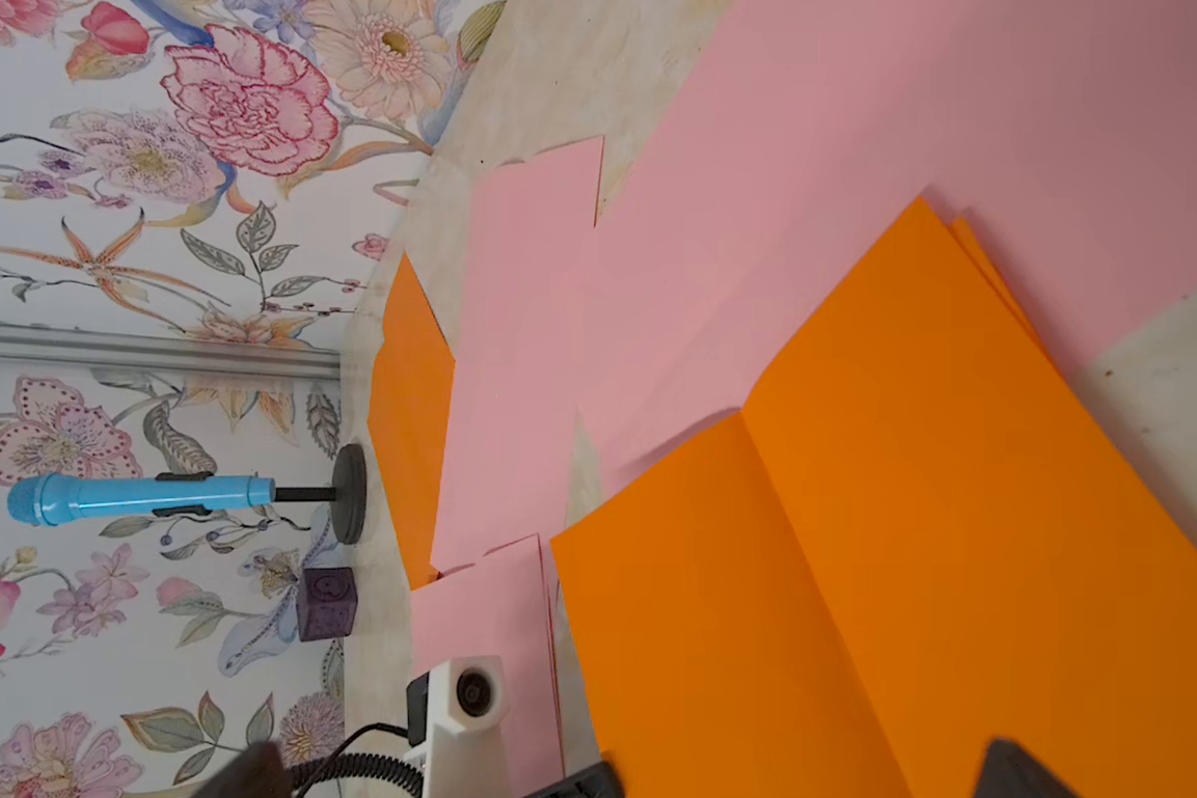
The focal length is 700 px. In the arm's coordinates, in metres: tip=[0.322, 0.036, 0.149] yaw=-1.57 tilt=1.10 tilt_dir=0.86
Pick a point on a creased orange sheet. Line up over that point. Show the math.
Creased orange sheet: pixel (1022, 610)
Where the gripper would land: (1091, 676)
Offset right in the picture ≈ -0.015 m
Offset up in the picture ≈ 0.013 m
Picture right, in the arm's axes = (cos(yaw), sin(yaw)) = (cos(-1.57), sin(-1.57)) = (0.001, -1.000)
Picture up, in the arm's axes = (-sin(yaw), cos(yaw)) = (1.000, 0.001)
Move = offset right × picture right + offset up × picture up = -0.015 × (0.001, -1.000) + 0.013 × (1.000, 0.001) = (0.013, 0.015) m
Goal = tip + move = (0.322, 0.036) + (0.013, 0.015) = (0.335, 0.051) m
Distance to move = √(0.013² + 0.015²) = 0.01985 m
Already lined up (within 0.02 m)? 0.01985 < 0.02, so yes
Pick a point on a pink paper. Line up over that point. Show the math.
Pink paper: pixel (502, 493)
Where the gripper would land: (1091, 676)
Offset right in the picture ≈ -0.363 m
Offset up in the picture ≈ 0.049 m
Picture right, in the arm's axes = (cos(yaw), sin(yaw)) = (cos(-1.57), sin(-1.57)) = (0.001, -1.000)
Picture up, in the arm's axes = (-sin(yaw), cos(yaw)) = (1.000, 0.001)
Move = offset right × picture right + offset up × picture up = -0.363 × (0.001, -1.000) + 0.049 × (1.000, 0.001) = (0.049, 0.363) m
Goal = tip + move = (0.322, 0.036) + (0.049, 0.363) = (0.371, 0.399) m
Distance to move = √(0.049² + 0.363²) = 0.366 m
Already lined up (within 0.02 m)? 0.366 ≥ 0.02, so no
